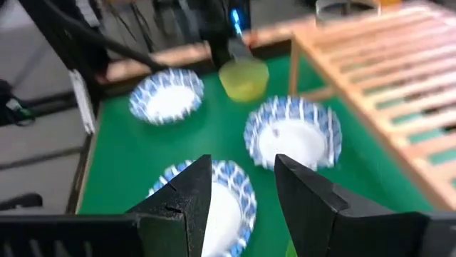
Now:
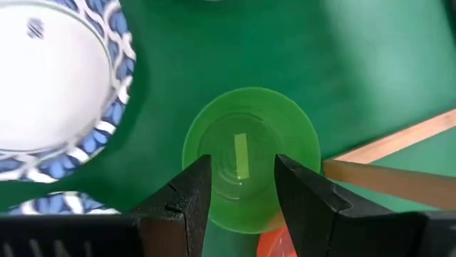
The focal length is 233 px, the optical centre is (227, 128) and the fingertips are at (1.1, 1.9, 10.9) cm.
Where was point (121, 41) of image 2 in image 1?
[250, 196]
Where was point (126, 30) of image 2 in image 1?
[252, 192]
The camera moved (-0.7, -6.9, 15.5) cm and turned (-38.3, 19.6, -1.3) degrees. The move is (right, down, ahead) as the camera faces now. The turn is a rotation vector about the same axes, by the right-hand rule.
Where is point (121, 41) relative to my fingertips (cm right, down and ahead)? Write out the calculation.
Match in image 1: (250, 196)
Lens distortion: small
Without the rotation = (250, 196) rotated by (38.3, -19.6, 1.3) degrees = (165, 31)
Parallax in x = 165 − 121 = 44 px
Pixels from centre = 165 − 227 = -62 px
Depth = (focal length × move right − pixels from centre × move ahead) ÷ parallax = (233 × (-0.7) − (-62) × 15.5) ÷ 44 = (-163.1 − (-961)) ÷ 44 = 797.9 ÷ 44 = 18.1 cm
Right of the camera = (x − centre x) × depth ÷ focal length = (121 − 227) × 18.1 ÷ 233 = -8.2 cm
Down from the camera = (y − centre y) × depth ÷ focal length = (41 − 128) × 18.1 ÷ 233 = -6.8 cm
Offset = (right, down, depth) − fingertips = (-8.2, -6.8, 18.1) − (1.1, 1.9, 10.9) = (-9.3, -8.7, 7.2) cm
Between the fingers? no
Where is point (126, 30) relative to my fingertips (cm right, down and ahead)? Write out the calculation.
Match in image 1: (252, 192)
Lens distortion: small
Without the rotation = (252, 192) rotated by (38.3, -19.6, 1.3) degrees = (167, 27)
Parallax in x = 167 − 126 = 41 px
Pixels from centre = 167 − 227 = -60 px
Depth = (focal length × move right − pixels from centre × move ahead) ÷ parallax = (233 × (-0.7) − (-60) × 15.5) ÷ 41 = (-163.1 − (-930)) ÷ 41 = 766.9 ÷ 41 = 18.7 cm
Right of the camera = (x − centre x) × depth ÷ focal length = (126 − 227) × 18.7 ÷ 233 = -8.1 cm
Down from the camera = (y − centre y) × depth ÷ focal length = (30 − 128) × 18.7 ÷ 233 = -7.9 cm
Offset = (right, down, depth) − fingertips = (-8.1, -7.9, 18.7) − (1.1, 1.9, 10.9) = (-9.2, -9.8, 7.8) cm
Between the fingers? no
